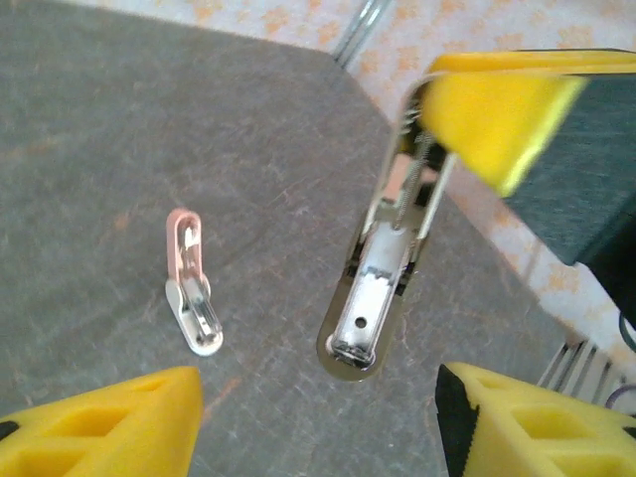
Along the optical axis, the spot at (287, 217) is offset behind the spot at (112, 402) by 38.4 cm.
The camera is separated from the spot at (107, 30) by 49.3 cm.
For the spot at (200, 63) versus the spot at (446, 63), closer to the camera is the spot at (446, 63).
